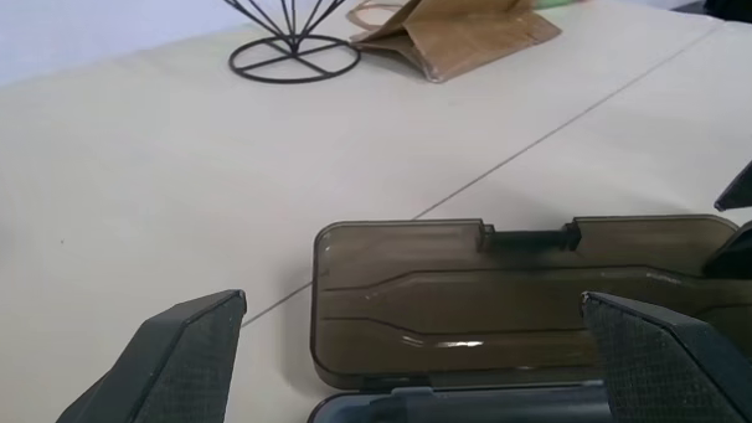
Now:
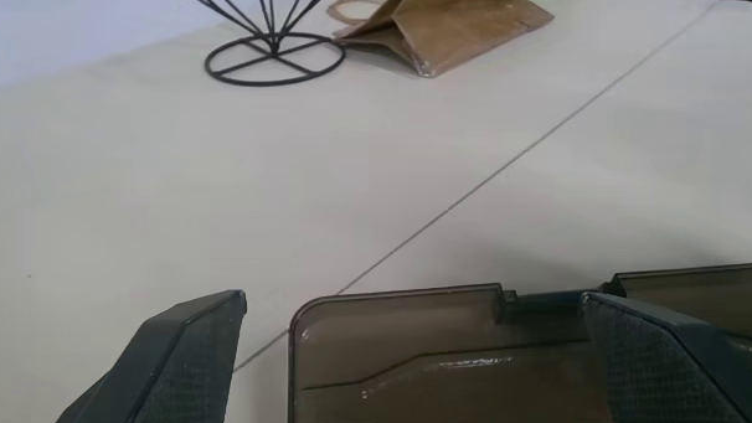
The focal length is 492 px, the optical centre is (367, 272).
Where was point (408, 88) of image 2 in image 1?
[417, 92]
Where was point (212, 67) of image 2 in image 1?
[236, 64]
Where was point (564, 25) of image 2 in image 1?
[570, 39]
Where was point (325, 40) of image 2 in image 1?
[342, 43]
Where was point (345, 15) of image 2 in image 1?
[363, 20]
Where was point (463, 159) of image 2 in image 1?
[460, 158]
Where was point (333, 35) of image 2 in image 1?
[350, 39]
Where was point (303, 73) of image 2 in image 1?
[320, 73]
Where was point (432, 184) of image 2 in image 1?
[430, 178]
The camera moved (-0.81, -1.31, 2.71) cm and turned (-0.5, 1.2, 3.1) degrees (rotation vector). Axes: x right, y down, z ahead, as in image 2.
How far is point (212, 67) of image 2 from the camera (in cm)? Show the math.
In image 1: (236, 64)
Lens distortion: small
With the camera's turn undone = (236, 64) rotated by (0.5, -1.2, -3.1) degrees = (213, 65)
Disparity in y = 65 − 67 = -2 px, too small to triangulate
Depth ≈ 44.5 cm
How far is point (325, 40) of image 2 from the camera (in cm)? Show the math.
In image 1: (342, 43)
Lens distortion: small
With the camera's turn undone = (342, 43) rotated by (0.5, -1.2, -3.1) degrees = (319, 39)
Disparity in x = 319 − 325 = -6 px, too small to triangulate
Depth ≈ 48.1 cm
